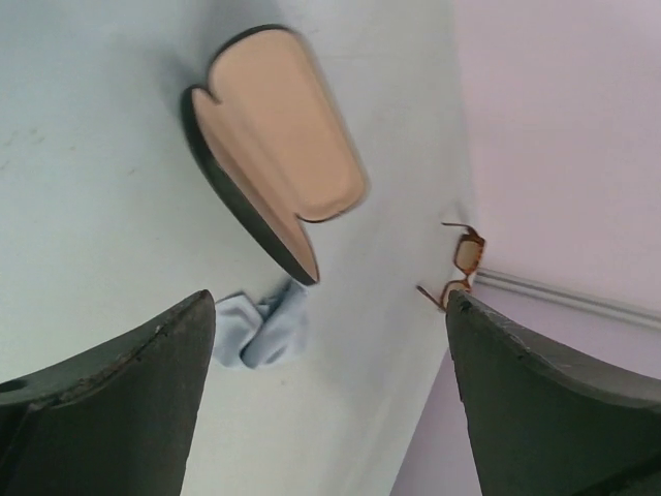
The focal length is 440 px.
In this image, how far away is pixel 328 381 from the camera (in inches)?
18.59

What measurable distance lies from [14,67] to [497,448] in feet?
0.705

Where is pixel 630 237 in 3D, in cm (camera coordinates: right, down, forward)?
(48.2, -1.7, 70.2)

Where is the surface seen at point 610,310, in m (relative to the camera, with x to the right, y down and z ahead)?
(0.558, 0.124, 0.870)

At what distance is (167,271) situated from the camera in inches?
10.27

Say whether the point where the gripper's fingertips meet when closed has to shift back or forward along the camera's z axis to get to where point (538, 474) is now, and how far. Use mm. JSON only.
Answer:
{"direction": "back", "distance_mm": 67}

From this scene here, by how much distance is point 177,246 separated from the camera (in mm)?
263

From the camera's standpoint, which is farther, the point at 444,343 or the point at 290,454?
the point at 444,343

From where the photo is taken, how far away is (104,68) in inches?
8.06

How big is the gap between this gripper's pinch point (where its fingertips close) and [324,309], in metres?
0.282

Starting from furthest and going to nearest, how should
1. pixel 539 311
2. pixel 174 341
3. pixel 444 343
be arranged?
pixel 539 311
pixel 444 343
pixel 174 341

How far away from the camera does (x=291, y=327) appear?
0.355 meters

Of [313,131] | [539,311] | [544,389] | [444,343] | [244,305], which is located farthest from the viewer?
[539,311]

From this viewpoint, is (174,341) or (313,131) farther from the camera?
(313,131)

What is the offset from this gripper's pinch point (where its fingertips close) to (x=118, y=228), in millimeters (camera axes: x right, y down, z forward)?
(-109, -28, 79)

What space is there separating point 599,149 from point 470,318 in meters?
0.587

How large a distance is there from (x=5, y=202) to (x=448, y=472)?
0.847 metres

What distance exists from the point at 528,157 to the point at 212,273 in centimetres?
54.6

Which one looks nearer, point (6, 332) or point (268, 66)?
point (6, 332)

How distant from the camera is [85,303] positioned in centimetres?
22.2

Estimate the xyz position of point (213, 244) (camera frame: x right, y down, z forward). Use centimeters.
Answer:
(-7.6, -0.2, 28.7)

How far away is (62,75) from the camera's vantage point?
0.625 feet

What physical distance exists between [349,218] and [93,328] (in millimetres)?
257

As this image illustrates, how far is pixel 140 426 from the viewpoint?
3.64 inches

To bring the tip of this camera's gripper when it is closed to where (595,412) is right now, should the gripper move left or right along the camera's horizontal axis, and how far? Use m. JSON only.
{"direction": "right", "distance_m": 0.039}

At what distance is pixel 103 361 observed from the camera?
3.50 inches

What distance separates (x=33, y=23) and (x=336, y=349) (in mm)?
373
